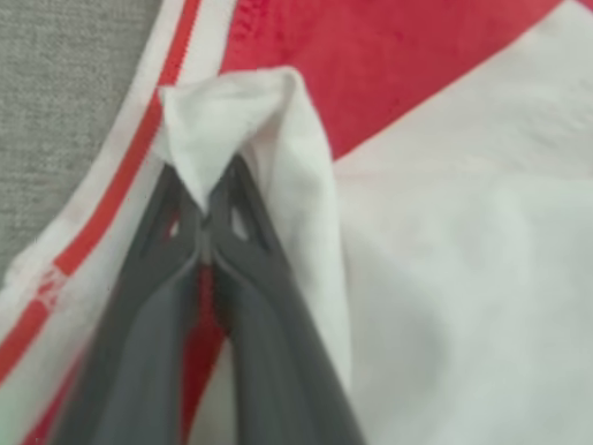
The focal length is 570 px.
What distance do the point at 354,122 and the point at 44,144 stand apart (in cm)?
6.0

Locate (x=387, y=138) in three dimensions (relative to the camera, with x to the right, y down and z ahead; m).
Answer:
(0.017, -0.017, 0.114)

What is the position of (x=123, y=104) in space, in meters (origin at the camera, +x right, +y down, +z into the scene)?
(-0.032, -0.022, 0.101)

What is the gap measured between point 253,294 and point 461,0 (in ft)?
0.28

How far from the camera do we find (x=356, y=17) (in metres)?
0.12

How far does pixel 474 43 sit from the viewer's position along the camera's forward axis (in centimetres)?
12.5

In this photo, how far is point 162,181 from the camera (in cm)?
9.1

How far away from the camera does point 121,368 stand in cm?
6.5

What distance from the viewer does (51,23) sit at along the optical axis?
0.10 meters

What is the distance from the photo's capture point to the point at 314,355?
0.233ft

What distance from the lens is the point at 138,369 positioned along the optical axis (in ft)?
0.22

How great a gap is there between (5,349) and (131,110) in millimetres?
46

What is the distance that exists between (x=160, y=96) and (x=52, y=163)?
0.02 metres

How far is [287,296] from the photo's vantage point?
7.7cm

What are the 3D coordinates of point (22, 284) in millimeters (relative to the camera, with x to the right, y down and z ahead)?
(-43, 10, 85)

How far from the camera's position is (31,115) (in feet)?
0.31

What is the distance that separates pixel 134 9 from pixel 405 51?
59 mm
